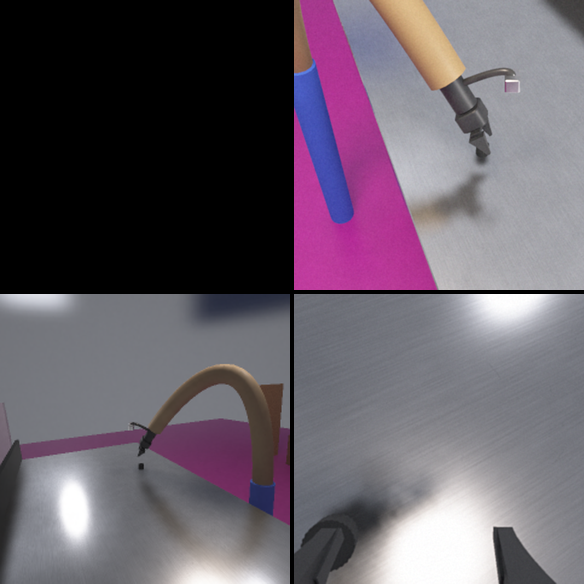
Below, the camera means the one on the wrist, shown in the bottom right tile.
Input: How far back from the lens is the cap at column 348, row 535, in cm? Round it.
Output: 17
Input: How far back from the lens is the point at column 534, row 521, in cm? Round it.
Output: 22
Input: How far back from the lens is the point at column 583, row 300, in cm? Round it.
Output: 25
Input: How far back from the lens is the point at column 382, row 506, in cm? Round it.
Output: 20
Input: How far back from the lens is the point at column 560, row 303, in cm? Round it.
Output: 24
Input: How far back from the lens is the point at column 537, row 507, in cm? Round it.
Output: 22
